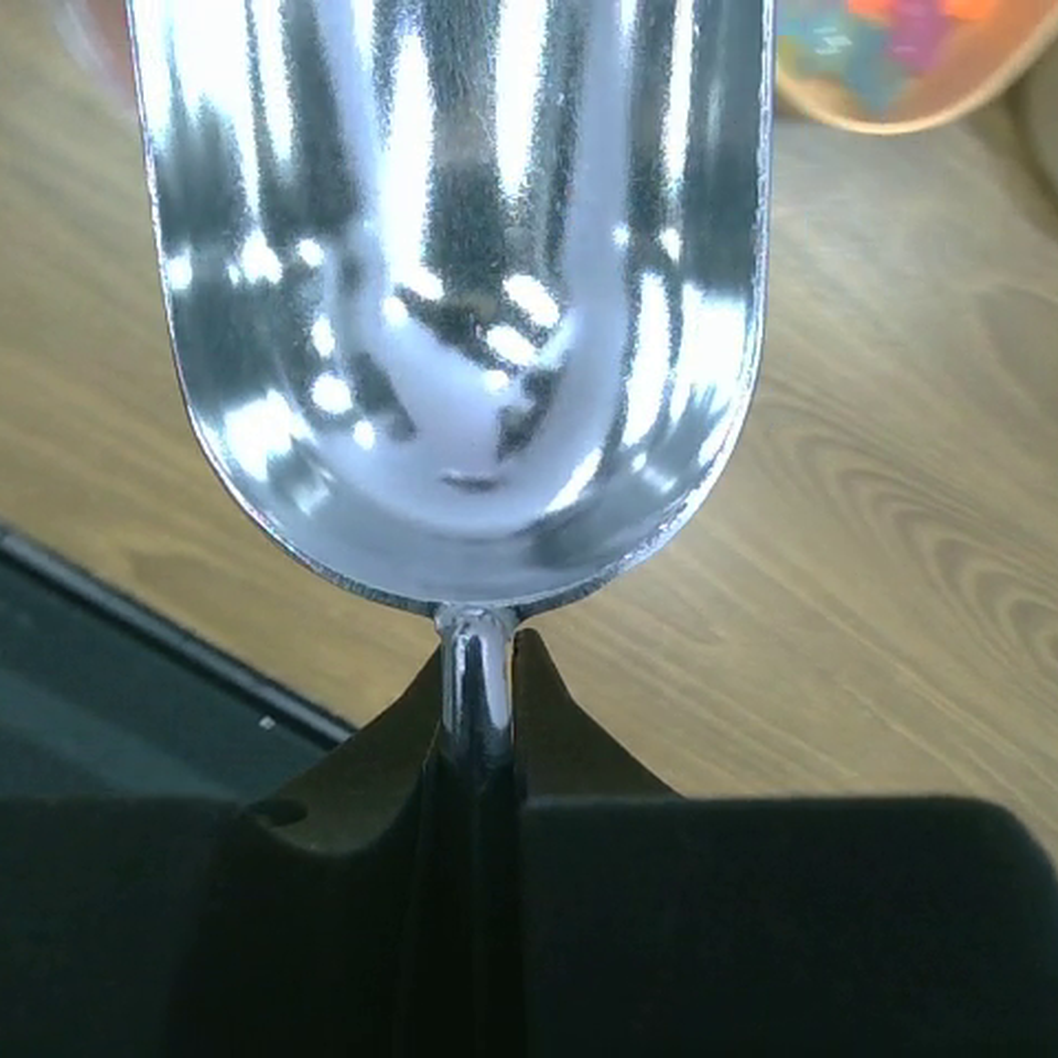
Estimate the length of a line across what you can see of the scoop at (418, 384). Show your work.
Physical size ≈ 7.2 cm
Opposite edges: (184, 384), (754, 384)
Size in the image = 754 - 184 = 570 px
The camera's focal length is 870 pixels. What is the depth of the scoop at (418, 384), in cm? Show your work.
Depth = focal length × physical size / size in the image = 870 × 7.2 / 570 = 11.0 cm
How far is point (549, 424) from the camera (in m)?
0.107
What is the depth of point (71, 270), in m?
0.260
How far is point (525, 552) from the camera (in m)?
0.108
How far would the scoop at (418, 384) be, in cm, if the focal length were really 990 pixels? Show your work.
Depth = focal length × physical size / size in the image = 990 × 7.2 / 570 = 12.5 cm
